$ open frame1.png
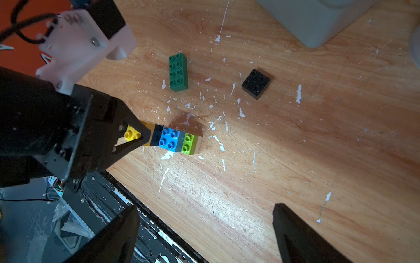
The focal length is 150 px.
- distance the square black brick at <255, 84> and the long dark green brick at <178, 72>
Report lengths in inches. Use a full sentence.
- The square black brick at <255, 84> and the long dark green brick at <178, 72> are 5.7 inches apart.
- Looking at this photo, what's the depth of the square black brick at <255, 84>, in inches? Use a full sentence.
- The distance from the camera to the square black brick at <255, 84> is 9.1 inches.
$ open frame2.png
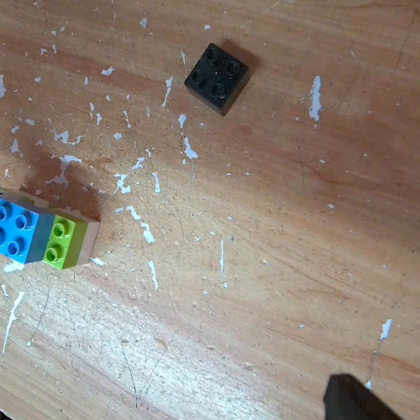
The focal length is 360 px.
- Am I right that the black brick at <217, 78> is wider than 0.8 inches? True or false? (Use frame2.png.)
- True
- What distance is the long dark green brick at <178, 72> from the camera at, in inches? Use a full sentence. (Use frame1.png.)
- The distance between the lens and the long dark green brick at <178, 72> is 11.2 inches.
